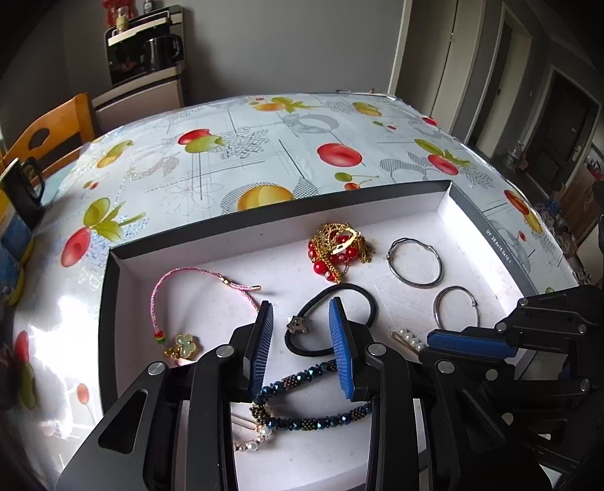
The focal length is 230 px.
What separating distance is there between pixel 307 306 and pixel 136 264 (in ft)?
0.404

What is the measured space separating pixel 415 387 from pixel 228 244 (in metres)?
0.137

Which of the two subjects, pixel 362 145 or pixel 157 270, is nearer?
pixel 157 270

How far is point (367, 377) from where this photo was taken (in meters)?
0.070

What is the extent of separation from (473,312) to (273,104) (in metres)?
0.445

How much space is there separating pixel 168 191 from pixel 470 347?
0.957 feet

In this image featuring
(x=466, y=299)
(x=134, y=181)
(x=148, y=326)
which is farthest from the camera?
(x=134, y=181)

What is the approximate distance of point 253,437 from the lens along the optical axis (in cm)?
9.5

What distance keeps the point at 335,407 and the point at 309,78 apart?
145.4 centimetres

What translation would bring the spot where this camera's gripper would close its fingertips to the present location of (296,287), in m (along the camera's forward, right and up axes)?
(0.023, -0.004, 0.010)

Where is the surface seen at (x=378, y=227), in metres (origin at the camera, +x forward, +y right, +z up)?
(0.190, 0.065, 0.019)

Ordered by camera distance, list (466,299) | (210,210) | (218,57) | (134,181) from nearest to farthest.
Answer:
1. (466,299)
2. (210,210)
3. (134,181)
4. (218,57)

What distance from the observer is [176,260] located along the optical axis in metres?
0.145

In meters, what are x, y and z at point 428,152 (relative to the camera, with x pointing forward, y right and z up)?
(0.305, 0.200, 0.154)

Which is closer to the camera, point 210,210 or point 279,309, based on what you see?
point 279,309

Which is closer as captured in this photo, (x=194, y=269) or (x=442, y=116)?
(x=194, y=269)

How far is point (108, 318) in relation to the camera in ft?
0.317

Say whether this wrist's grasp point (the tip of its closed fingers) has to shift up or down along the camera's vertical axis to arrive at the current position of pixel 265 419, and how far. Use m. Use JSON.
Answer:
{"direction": "down", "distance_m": 0.051}

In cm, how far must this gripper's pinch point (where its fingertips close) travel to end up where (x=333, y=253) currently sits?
4.9

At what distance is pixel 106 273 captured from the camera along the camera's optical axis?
0.354 feet

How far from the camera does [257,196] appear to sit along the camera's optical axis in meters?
0.212

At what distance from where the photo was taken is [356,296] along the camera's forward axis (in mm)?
152

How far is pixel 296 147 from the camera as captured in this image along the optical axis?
0.896 ft

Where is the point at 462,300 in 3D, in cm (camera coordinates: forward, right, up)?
(15.2, 12.9, -4.0)

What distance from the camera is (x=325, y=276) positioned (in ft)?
0.517

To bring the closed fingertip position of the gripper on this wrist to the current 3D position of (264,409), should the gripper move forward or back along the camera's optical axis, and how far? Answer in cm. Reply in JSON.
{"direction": "back", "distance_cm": 3.1}

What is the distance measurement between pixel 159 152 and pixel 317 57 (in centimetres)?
122.2
